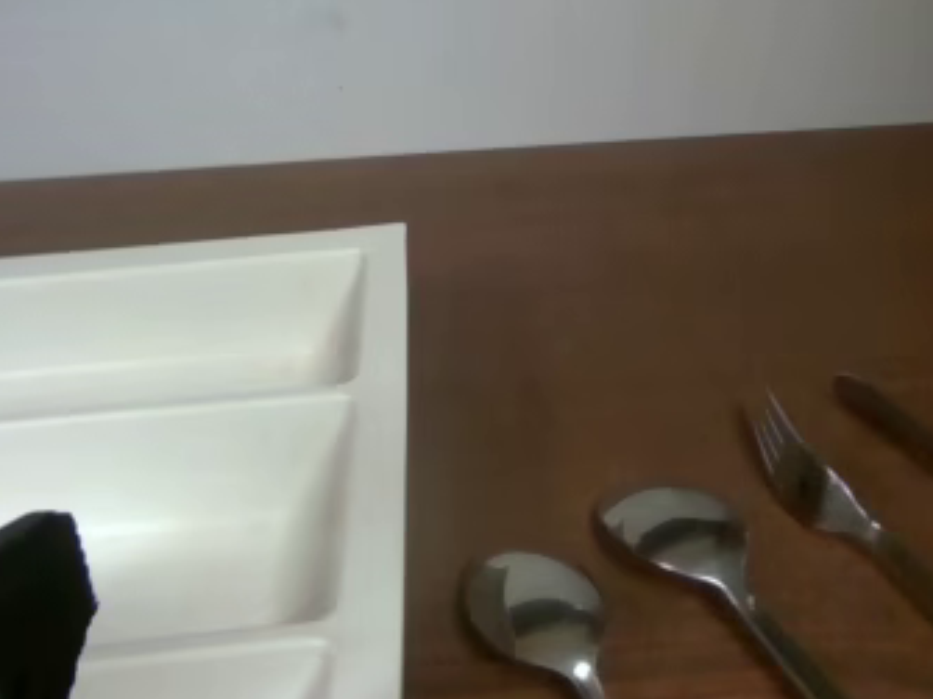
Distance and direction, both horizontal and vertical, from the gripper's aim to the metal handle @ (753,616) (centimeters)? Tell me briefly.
Shift 7.7cm to the right and 15.8cm down.

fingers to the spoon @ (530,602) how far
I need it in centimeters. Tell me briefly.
Roughly 21.8cm.

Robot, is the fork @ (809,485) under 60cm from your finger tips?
Yes.

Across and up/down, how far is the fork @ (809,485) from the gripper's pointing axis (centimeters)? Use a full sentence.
It's 10.9cm to the right and 15.2cm down in the gripper's frame.

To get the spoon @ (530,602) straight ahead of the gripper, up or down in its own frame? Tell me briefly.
Shift down.

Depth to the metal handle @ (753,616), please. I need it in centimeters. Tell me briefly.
Looks like 28.4cm.

